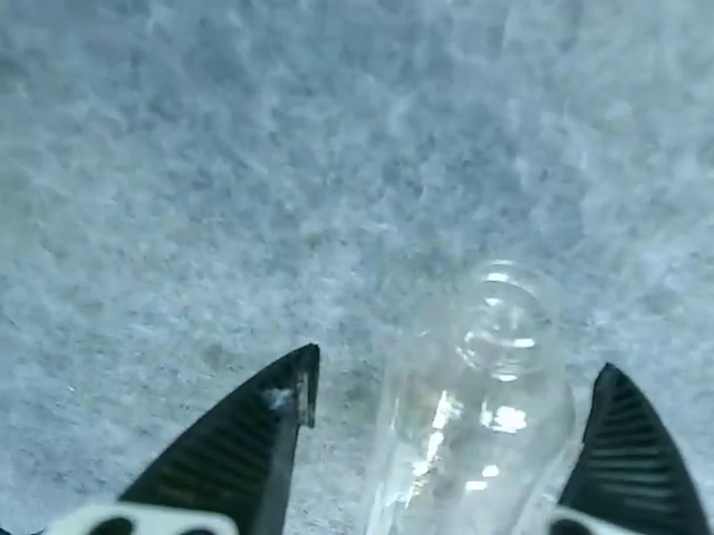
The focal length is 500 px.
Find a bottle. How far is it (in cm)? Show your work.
Position in the image: (476, 417)
Endpoints: (383, 388), (573, 423)
Span in the image = √((573 − 383)² + (423 − 388)²) = 193 px
True span ≈ 5.2 cm
Distance from the camera = focal length × true span ÷ span in the image = 500 × 5.2 ÷ 193 = 13.5 cm
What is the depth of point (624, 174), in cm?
9.8
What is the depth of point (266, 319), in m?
0.14
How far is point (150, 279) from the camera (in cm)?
13.5
